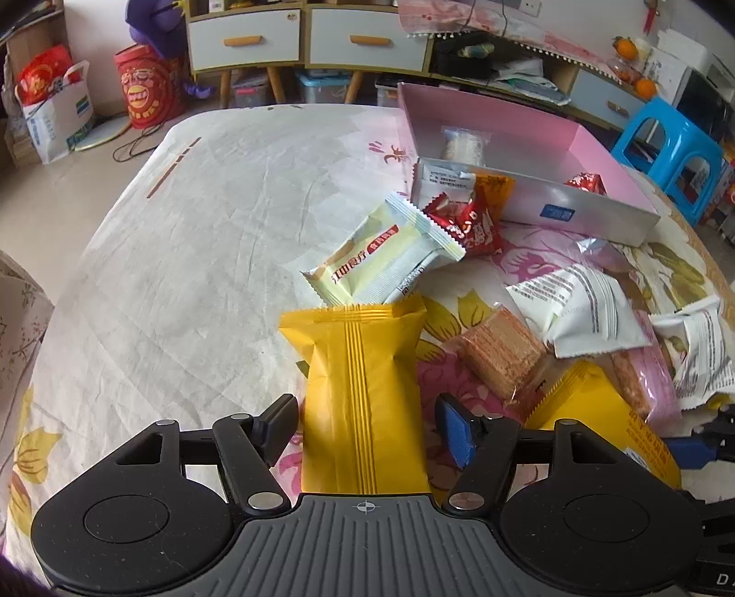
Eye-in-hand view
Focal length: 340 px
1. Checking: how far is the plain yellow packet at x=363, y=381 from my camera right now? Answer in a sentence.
Relative to the camera, the plain yellow packet at x=363, y=381 sits at a depth of 0.126m.
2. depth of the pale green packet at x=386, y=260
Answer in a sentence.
The distance between the lens and the pale green packet at x=386, y=260 is 0.197m.
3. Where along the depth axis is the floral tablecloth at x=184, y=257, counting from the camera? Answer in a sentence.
The range from the camera to the floral tablecloth at x=184, y=257 is 0.211m.
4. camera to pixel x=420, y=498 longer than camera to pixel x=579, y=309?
nope
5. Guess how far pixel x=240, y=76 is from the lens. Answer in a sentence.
The z-distance from the camera to pixel x=240, y=76 is 0.919m.
